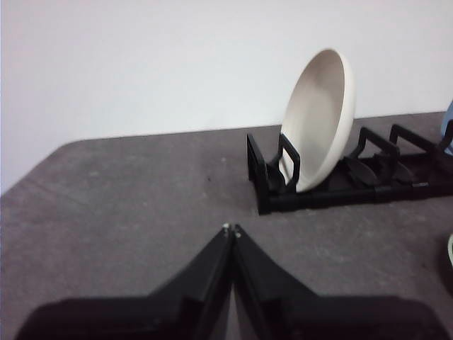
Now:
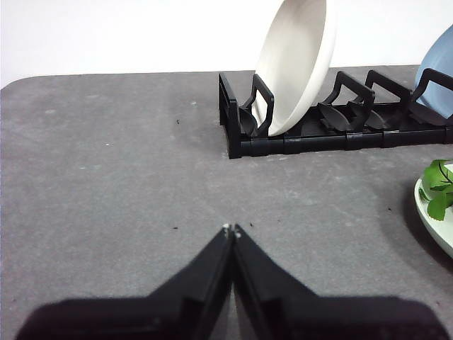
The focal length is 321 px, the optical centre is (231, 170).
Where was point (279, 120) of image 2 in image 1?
[306, 176]
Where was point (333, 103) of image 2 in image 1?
[359, 157]
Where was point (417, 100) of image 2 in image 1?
[446, 150]
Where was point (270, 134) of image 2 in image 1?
[298, 190]
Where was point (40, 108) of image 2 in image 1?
[86, 170]
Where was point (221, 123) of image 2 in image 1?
[250, 179]
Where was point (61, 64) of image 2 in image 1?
[104, 129]
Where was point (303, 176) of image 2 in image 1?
[333, 232]
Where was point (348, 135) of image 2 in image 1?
[376, 189]
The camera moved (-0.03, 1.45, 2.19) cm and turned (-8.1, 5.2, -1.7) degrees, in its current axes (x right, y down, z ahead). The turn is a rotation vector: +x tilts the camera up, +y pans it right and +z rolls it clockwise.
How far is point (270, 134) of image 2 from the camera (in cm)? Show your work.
In image 1: (298, 190)
Lens distortion: small
With the camera's turn undone = (298, 190) rotated by (8.1, -5.2, 1.7) degrees = (268, 146)
Disparity in y = 146 - 134 = 12 px
Pixels from centre = 146 - 170 = -24 px
Depth = (focal length * move down - pixels from centre * move ahead) / disparity = (321 * 1.45 - (-24) * 2.19) / 12 = (465.45 - (-52.56)) / 12 = 518.01 / 12 = 43.2 cm
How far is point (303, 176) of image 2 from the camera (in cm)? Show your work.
In image 1: (333, 232)
Lens distortion: small
With the camera's turn undone = (333, 232) rotated by (8.1, -5.2, 1.7) degrees = (299, 187)
Disparity in y = 187 - 176 = 11 px
Pixels from centre = 187 - 170 = 17 px
Depth = (focal length * move down - pixels from centre * move ahead) / disparity = (321 * 1.45 - 17 * 2.19) / 11 = (465.45 - 37.23) / 11 = 428.22 / 11 = 38.9 cm
